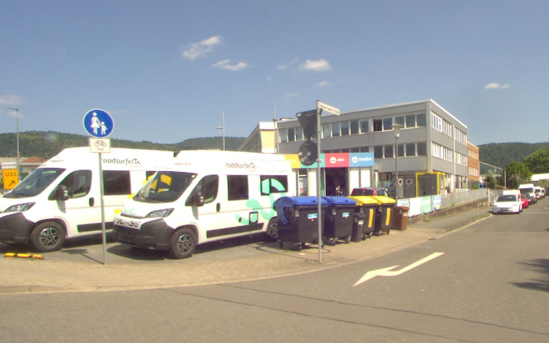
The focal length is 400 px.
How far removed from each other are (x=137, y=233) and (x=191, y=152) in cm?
266

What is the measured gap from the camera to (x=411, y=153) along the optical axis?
177 ft

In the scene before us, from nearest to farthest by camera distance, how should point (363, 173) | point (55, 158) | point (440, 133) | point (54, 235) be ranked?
point (54, 235) < point (55, 158) < point (363, 173) < point (440, 133)

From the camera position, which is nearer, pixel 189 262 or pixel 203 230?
pixel 189 262

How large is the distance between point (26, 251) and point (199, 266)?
15.3 feet

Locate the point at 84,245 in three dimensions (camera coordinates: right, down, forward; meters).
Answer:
(-5.15, 1.95, 11.31)

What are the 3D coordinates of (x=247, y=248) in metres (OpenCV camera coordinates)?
(-0.75, 2.10, 11.40)

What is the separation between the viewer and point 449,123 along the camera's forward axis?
54828 mm

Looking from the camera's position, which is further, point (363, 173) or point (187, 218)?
point (363, 173)

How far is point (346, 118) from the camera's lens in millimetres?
52850

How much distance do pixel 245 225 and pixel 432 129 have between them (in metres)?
40.7

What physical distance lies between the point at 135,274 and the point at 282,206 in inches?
178

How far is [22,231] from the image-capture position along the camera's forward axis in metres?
9.78

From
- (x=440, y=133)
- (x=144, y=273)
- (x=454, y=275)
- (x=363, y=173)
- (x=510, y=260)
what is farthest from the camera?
(x=440, y=133)

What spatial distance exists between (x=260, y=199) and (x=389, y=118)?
41.1 meters

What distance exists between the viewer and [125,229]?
32.8ft

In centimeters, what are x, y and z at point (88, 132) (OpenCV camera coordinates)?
(-388, -79, 884)

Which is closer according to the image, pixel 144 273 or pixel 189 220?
pixel 144 273

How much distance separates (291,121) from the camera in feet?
190

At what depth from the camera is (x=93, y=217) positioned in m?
11.1

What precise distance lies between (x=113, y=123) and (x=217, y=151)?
9.92 ft

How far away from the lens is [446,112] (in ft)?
174

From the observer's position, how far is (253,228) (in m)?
11.7
